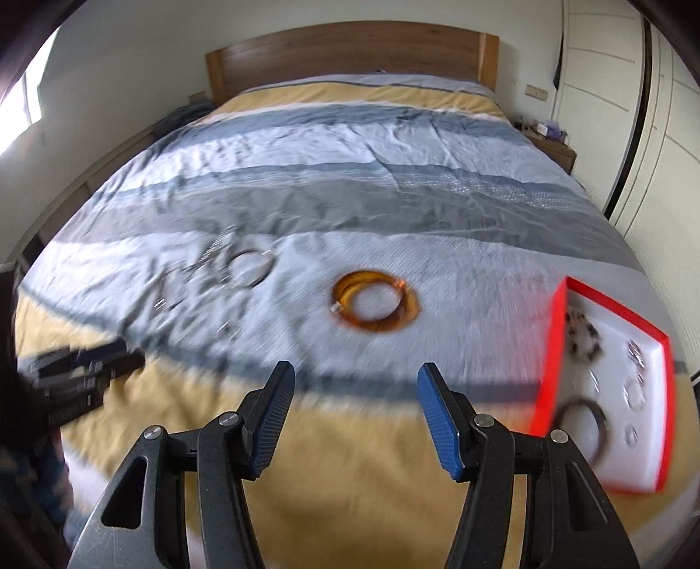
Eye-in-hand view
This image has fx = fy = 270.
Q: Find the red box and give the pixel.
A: [552, 342]
